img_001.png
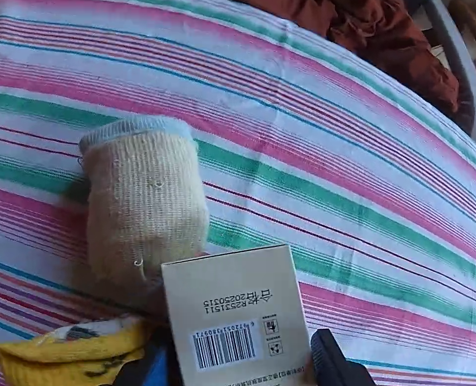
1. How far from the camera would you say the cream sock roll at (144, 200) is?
I'd say 120 mm.
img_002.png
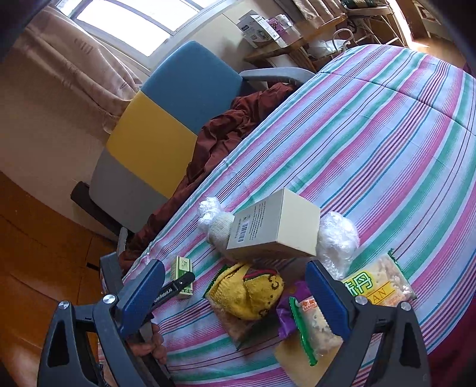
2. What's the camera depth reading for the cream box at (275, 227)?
I'd say 149 mm.
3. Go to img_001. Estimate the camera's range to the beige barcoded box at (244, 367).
Close to 92 mm.
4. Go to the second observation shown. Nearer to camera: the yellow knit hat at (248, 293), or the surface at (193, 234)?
The yellow knit hat at (248, 293) sits closer.
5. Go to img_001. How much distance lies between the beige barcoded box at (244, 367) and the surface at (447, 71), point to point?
505 mm
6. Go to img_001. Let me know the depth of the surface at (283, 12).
About 308 mm.
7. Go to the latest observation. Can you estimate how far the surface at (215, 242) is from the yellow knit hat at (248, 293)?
Straight line: 104 mm.
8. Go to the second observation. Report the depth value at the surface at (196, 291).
It's 288 mm away.
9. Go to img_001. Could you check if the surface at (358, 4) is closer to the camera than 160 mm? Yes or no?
no
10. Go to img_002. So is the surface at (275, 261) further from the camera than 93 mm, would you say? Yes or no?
yes
